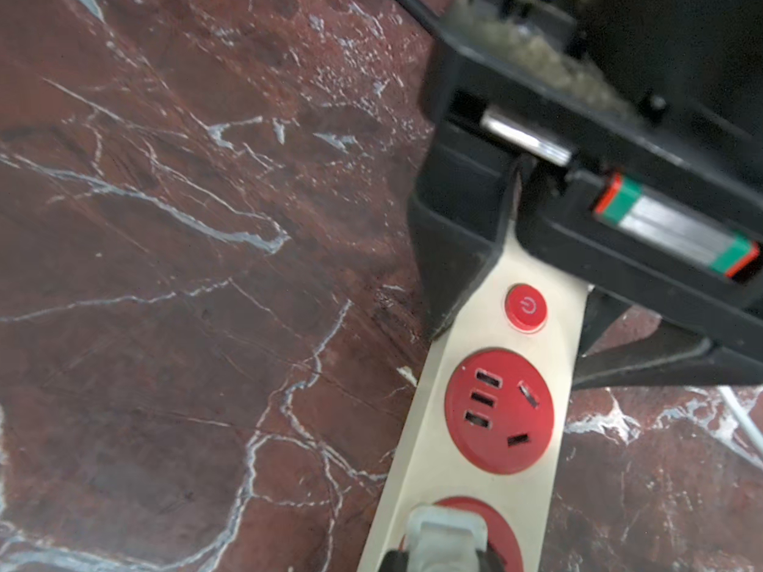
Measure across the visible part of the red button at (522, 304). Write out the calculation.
True size ≈ 1.6 cm
Endpoints: (508, 290), (543, 325)
Apparent size = √((543 − 508)² + (325 − 290)²) = 49 px
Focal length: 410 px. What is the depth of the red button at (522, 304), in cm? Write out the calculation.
Depth = focal length × true size / apparent size = 410 × 1.6 / 49 = 13.4 cm
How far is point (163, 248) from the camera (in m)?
0.14
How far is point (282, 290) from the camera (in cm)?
14.7
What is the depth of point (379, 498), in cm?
14.1
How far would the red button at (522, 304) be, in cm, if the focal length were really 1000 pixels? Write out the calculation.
Depth = focal length × true size / apparent size = 1000 × 1.6 / 49 = 32.7 cm
